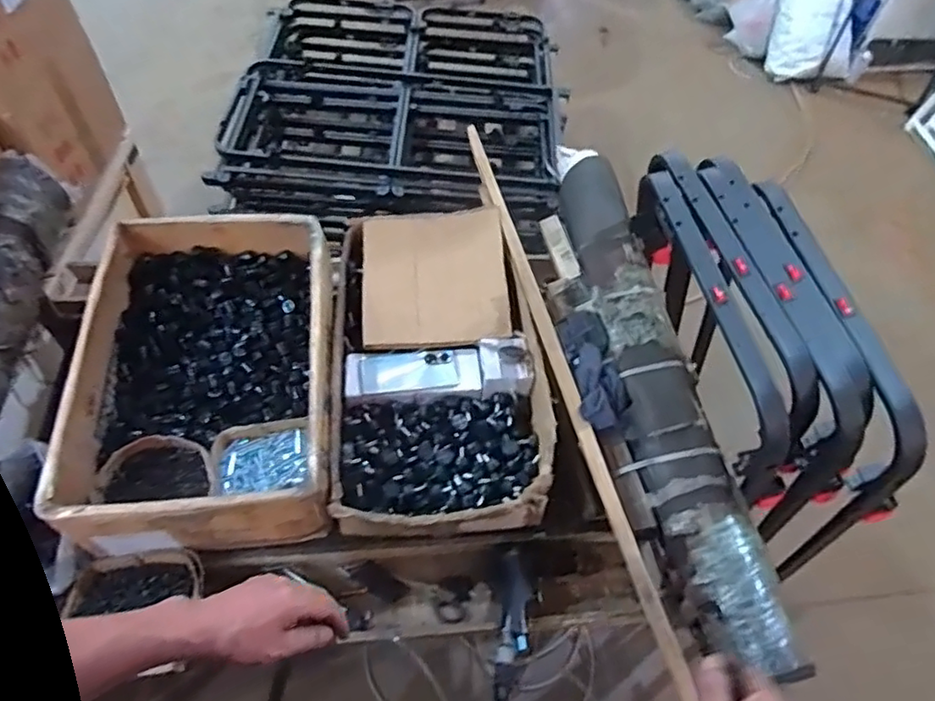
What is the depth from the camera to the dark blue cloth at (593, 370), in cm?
94.4
